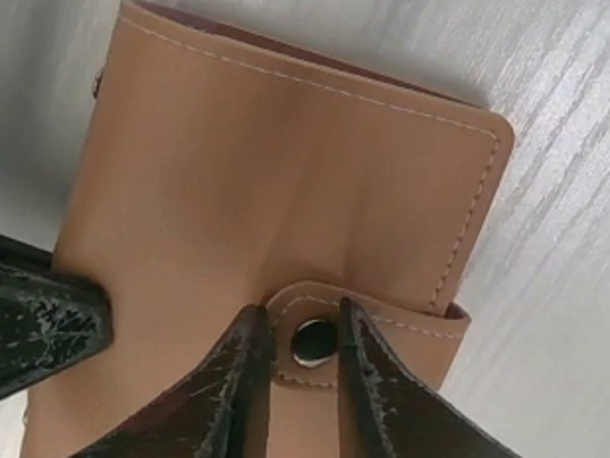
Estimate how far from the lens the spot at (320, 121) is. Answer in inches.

Roughly 5.4 inches.

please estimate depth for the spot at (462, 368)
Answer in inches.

The depth is 6.9 inches.

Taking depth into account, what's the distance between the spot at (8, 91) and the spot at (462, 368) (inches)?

It comes to 4.5 inches.

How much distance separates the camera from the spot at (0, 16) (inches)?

It's about 6.1 inches away.

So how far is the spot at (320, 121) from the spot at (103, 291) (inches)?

The distance is about 2.1 inches.

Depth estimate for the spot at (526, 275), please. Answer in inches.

Roughly 6.5 inches from the viewpoint.

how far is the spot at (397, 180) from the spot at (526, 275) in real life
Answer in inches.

approx 1.7 inches

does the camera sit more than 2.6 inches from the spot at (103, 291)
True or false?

true

